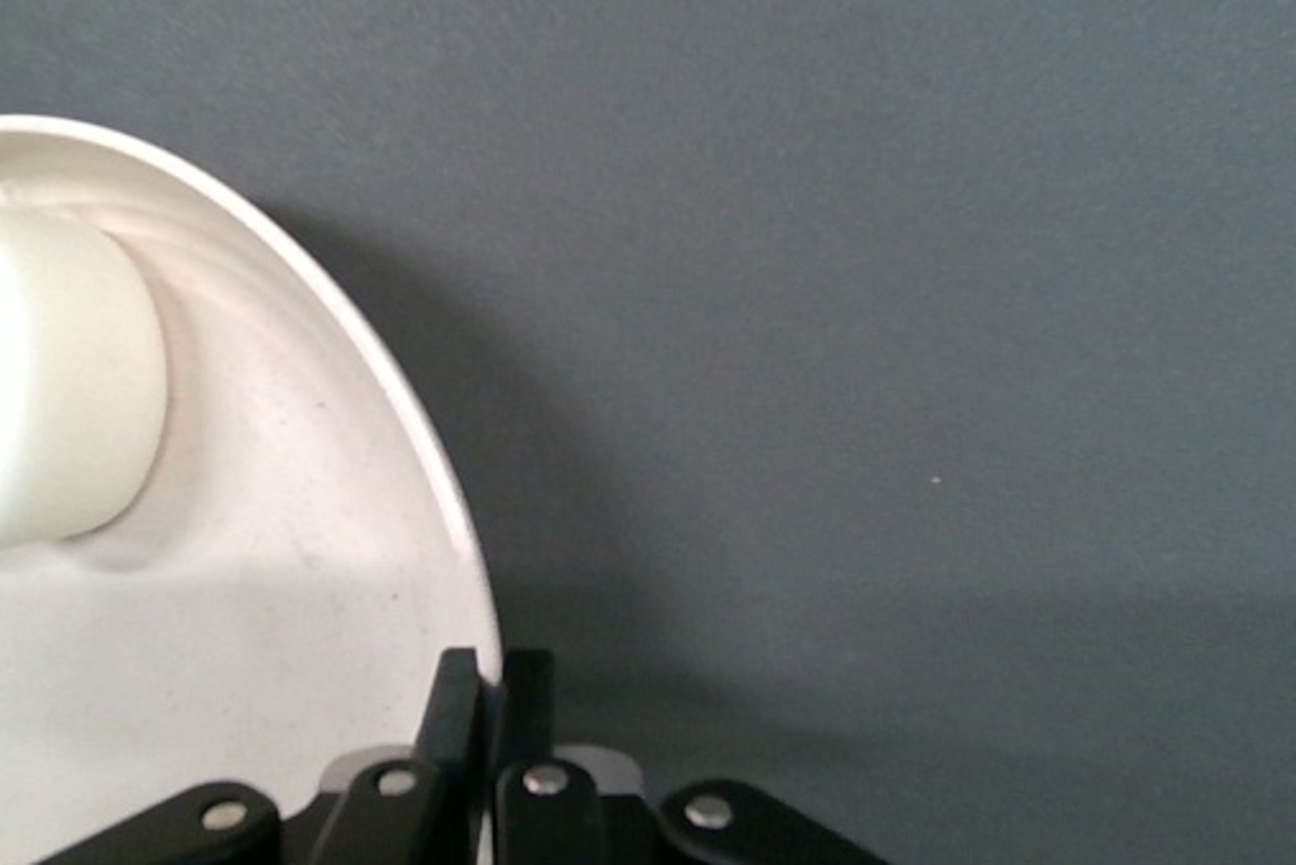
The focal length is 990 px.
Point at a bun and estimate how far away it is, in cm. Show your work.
Location: (11, 378)
Endpoints: (16, 210), (16, 544)
Size in pixels = 544 - 210 = 334 px
True size ~ 5.4 cm
Distance from the camera = focal length * true size / size in pixels = 990 * 5.4 / 334 = 16.0 cm
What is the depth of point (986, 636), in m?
0.18
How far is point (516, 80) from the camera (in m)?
0.19
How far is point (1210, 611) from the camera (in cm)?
17.0
